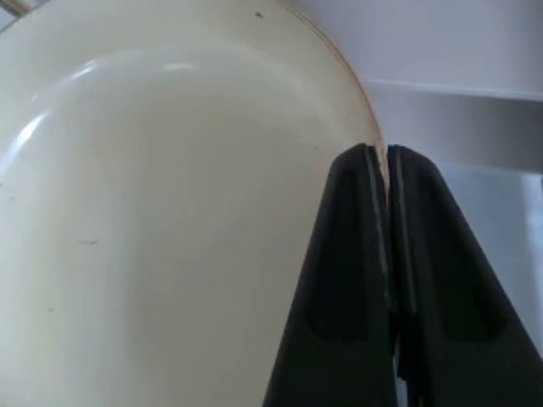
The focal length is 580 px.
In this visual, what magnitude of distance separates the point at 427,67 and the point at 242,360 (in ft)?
1.290

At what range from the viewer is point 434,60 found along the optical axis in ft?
1.588

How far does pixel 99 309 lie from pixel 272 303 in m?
0.050

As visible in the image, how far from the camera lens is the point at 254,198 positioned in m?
0.158

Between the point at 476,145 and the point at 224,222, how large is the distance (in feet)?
2.077

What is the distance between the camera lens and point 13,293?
168mm

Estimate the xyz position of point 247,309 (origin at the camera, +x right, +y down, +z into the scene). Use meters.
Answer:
(-0.006, 0.027, 0.154)

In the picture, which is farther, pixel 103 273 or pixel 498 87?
pixel 498 87

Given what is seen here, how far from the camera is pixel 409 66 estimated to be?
1.604 ft

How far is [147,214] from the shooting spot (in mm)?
168

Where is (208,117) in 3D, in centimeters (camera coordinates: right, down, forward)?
(-1.7, -2.4, 16.4)

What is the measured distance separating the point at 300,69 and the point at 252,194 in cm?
3.6

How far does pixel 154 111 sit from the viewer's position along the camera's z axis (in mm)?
168

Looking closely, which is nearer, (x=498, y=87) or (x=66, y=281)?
(x=66, y=281)

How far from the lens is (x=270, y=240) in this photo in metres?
0.155

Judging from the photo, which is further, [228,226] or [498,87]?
[498,87]

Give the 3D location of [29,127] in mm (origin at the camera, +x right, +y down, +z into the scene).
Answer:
(-68, -22, 173)

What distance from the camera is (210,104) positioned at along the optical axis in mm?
164

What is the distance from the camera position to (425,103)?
74.0 centimetres

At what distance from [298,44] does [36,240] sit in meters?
0.091
